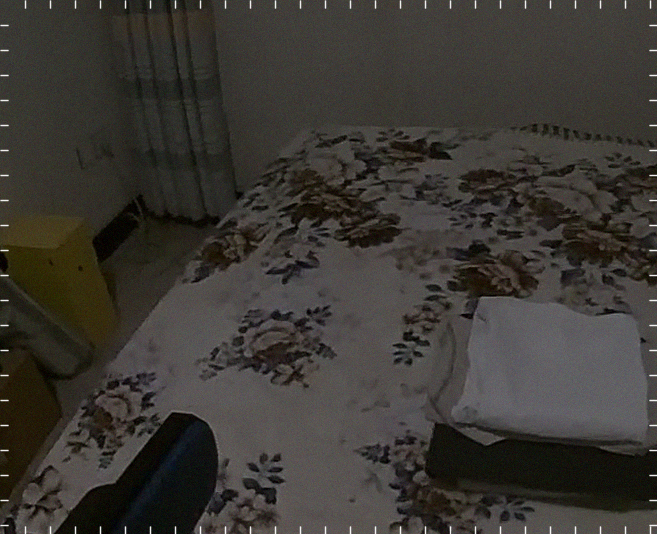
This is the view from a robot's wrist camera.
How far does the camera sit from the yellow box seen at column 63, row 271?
1.56 m.

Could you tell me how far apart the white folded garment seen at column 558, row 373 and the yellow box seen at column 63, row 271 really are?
1.32 m.

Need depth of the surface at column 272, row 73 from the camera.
1.95 m.

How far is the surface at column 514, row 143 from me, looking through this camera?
1.51 m.

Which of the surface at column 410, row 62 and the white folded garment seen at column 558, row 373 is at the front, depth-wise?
The white folded garment seen at column 558, row 373.

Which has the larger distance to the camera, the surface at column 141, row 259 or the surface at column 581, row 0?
The surface at column 141, row 259.

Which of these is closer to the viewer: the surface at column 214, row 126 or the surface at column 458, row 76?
The surface at column 458, row 76.

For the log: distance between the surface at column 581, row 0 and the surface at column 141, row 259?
1.61 m.

